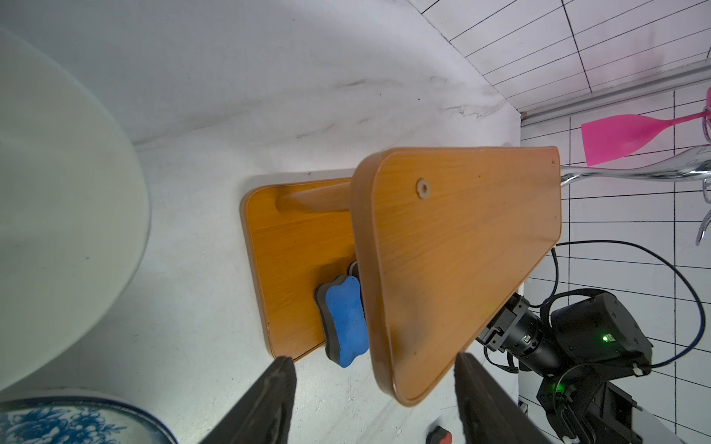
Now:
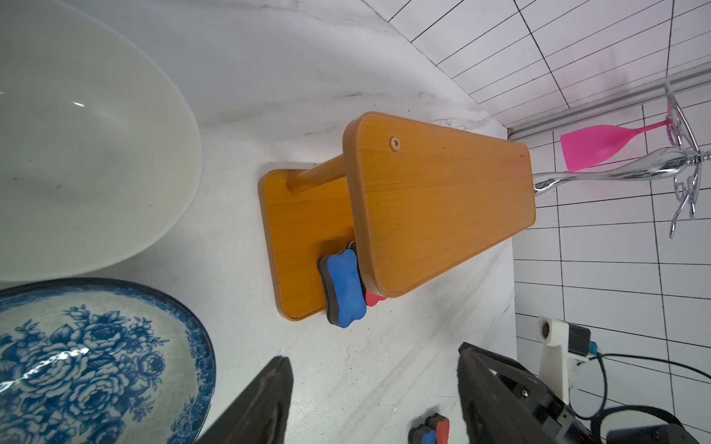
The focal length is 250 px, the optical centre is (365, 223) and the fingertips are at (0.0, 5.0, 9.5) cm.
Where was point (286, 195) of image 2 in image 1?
[275, 217]
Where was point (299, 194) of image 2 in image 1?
[290, 215]
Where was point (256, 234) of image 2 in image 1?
[239, 267]
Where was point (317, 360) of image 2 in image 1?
[315, 398]
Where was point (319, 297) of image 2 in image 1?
[317, 331]
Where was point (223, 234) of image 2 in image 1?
[195, 273]
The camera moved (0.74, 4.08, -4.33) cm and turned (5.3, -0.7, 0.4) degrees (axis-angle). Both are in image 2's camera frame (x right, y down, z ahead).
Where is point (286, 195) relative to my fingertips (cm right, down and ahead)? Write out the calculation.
In image 1: (275, 217)
Lens distortion: small
With the camera's turn undone = (275, 217) rotated by (-5.3, 0.7, -0.4) degrees = (278, 241)
Parallax in y = 241 - 195 = 46 px
Pixels from centre = 241 - 223 = 18 px
Depth = (focal length * move down - pixels from centre * move ahead) / parallax = (250 * 4.08 - 18 * (-4.33)) / 46 = (1020 - (-77.94)) / 46 = 1097.94 / 46 = 23.9 cm
Right of the camera ≈ -7.6 cm
Down from the camera ≈ -2.5 cm
From the fingertips = (right, down, depth) - fingertips = (-7.6, -2.5, 23.9) - (0.0, 5.0, 9.5) = (-7.6, -7.5, 14.4) cm
Between the fingers? no
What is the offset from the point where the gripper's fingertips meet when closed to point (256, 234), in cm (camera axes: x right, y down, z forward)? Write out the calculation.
In image 1: (239, 267)
Lens distortion: small
With the camera's turn undone = (239, 267) rotated by (-5.3, 0.7, -0.4) degrees = (241, 292)
Parallax in y = 292 - 234 = 58 px
Pixels from centre = 292 - 223 = 69 px
Depth = (focal length * move down - pixels from centre * move ahead) / parallax = (250 * 4.08 - 69 * (-4.33)) / 58 = (1020 - (-298.77)) / 58 = 1318.77 / 58 = 22.7 cm
Right of the camera = (x - centre x) * depth / focal length = (256 - 365) * 22.7 / 250 = -9.9 cm
Down from the camera = (y - centre y) * depth / focal length = (234 - 223) * 22.7 / 250 = 1.0 cm
From the fingertips = (right, down, depth) - fingertips = (-9.9, 1.0, 22.7) - (0.0, 5.0, 9.5) = (-9.9, -4.0, 13.2) cm
Between the fingers? no
